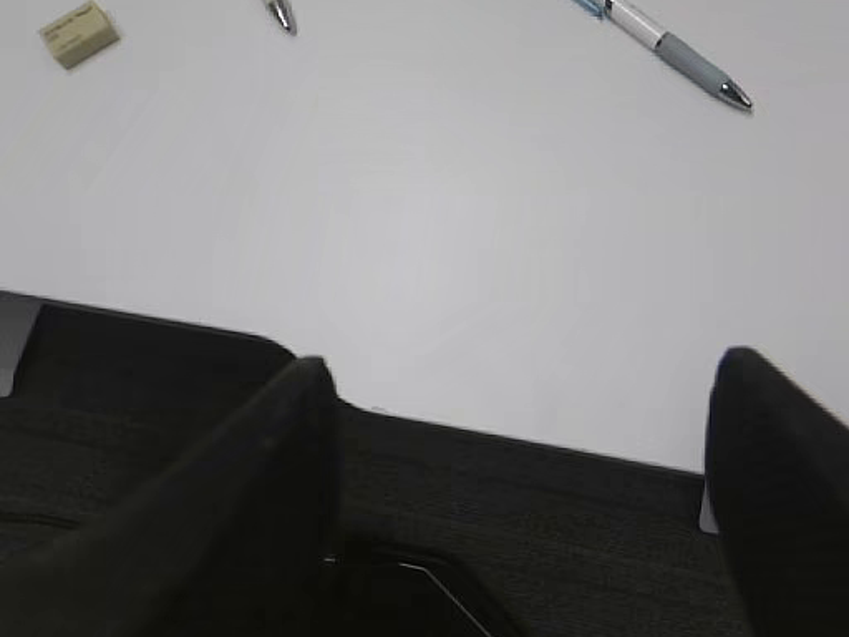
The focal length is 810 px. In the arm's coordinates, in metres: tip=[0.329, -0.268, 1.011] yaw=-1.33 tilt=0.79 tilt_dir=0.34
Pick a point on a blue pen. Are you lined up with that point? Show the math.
Blue pen: pixel (639, 25)
Spot straight below the gripper: (593, 533)
Gap right in the picture ~ 0.041 m
Gap up in the picture ~ 0.224 m
Picture right, in the arm's axes = (cos(yaw), sin(yaw)) = (cos(-1.33), sin(-1.33)) = (0.238, -0.971)
Picture up, in the arm's axes = (-sin(yaw), cos(yaw)) = (0.971, 0.238)
Move = gap right * picture right + gap up * picture up = 0.041 * (0.238, -0.971) + 0.224 * (0.971, 0.238) = (0.227, 0.014) m
Goal = tip + move = (0.329, -0.268) + (0.227, 0.014) = (0.556, -0.254) m
Distance to move = sqrt(0.227**2 + 0.014**2) = 0.227 m
Lined up (within 0.02 m)? 0.227 >= 0.02, so no
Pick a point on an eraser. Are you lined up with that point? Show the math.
Eraser: pixel (77, 30)
Spot straight below the gripper: (593, 533)
Gap right in the picture ~ -0.244 m
Gap up in the picture ~ 0.234 m
Picture right, in the arm's axes = (cos(yaw), sin(yaw)) = (cos(-1.33), sin(-1.33)) = (0.238, -0.971)
Picture up, in the arm's axes = (-sin(yaw), cos(yaw)) = (0.971, 0.238)
Move = gap right * picture right + gap up * picture up = -0.244 * (0.238, -0.971) + 0.234 * (0.971, 0.238) = (0.169, 0.293) m
Goal = tip + move = (0.329, -0.268) + (0.169, 0.293) = (0.498, 0.025) m
Distance to move = sqrt(0.169**2 + 0.293**2) = 0.338 m
Lined up (within 0.02 m)? 0.338 >= 0.02, so no
